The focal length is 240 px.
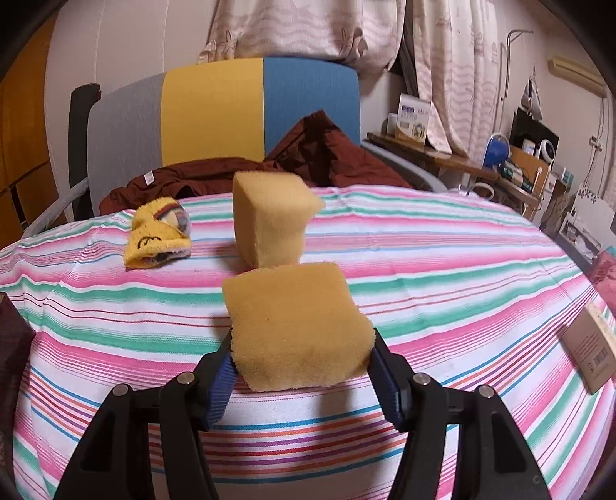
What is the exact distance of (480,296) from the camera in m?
0.186

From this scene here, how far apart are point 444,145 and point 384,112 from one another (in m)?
0.376

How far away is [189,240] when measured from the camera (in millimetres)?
199

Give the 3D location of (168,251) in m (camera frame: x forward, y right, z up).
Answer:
(0.184, -0.117, 0.015)

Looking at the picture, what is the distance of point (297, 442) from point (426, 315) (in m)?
0.135

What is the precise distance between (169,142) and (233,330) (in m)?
0.846

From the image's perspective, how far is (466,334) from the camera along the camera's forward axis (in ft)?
0.499

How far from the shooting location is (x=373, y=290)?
0.620 ft

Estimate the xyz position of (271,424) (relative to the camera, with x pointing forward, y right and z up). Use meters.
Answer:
(0.103, -0.016, -0.081)

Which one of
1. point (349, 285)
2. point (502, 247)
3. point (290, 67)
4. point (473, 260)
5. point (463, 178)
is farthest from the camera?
point (463, 178)

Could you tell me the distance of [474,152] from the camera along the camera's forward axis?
3.490ft

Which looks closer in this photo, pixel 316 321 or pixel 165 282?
pixel 316 321

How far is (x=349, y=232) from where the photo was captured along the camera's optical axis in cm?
25.8

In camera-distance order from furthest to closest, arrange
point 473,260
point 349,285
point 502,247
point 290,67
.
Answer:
point 290,67 → point 502,247 → point 473,260 → point 349,285

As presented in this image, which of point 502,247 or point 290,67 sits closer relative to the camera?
point 502,247

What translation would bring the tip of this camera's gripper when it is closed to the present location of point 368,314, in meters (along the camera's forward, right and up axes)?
(0.040, 0.048, 0.002)

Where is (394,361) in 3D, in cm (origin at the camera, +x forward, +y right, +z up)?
(8.5, 3.7, -3.7)

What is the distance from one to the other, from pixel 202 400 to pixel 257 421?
5.3 centimetres

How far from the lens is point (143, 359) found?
12.0 centimetres

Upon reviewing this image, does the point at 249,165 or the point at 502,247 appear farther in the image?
the point at 249,165

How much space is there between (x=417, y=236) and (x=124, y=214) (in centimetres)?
42.0

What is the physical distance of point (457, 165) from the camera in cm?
71.9

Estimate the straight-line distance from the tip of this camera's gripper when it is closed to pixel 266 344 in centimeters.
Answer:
4.0

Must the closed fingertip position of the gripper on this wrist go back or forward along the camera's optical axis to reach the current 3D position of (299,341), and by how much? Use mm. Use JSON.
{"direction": "back", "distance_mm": 35}

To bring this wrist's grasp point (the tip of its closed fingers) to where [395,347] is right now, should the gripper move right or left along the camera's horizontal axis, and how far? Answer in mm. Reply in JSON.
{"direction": "right", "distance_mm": 62}

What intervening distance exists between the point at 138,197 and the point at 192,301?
674 mm

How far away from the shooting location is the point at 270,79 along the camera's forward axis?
634mm
